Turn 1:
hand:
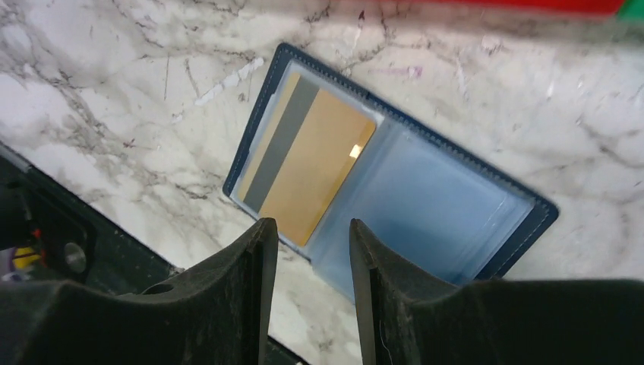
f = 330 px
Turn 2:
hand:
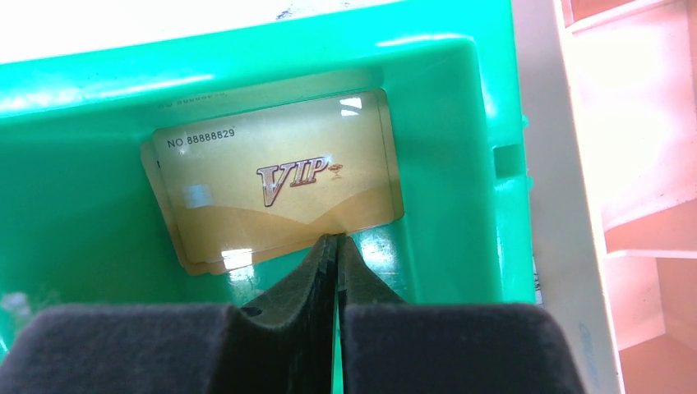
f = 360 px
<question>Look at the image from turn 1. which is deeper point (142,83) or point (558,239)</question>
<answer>Point (142,83)</answer>
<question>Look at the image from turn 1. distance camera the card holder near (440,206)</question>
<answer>6.2 inches</answer>
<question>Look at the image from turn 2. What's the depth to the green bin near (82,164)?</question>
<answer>3.9 inches</answer>
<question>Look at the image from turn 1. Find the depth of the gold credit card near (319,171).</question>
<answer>7.0 inches</answer>
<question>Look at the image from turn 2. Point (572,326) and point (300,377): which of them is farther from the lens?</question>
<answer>Point (572,326)</answer>
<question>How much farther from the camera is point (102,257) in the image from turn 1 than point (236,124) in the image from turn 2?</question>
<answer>6.5 inches</answer>
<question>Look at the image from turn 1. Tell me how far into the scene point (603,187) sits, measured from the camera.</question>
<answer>5.3 inches</answer>
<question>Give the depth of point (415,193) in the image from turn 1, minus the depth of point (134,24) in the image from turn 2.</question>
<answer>1.4 inches</answer>
